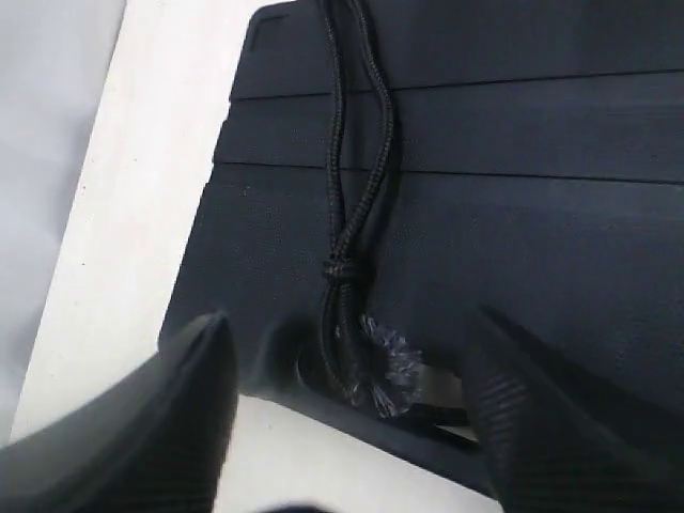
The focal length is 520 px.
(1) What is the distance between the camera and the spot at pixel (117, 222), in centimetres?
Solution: Around 43.5 centimetres.
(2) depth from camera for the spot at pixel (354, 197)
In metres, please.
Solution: Maybe 0.229 metres.
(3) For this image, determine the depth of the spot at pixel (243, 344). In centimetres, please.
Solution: Looks like 24.9 centimetres.
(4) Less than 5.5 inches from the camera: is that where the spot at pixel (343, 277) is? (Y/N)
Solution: N
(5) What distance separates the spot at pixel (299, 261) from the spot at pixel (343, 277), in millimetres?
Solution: My estimate is 32 millimetres.
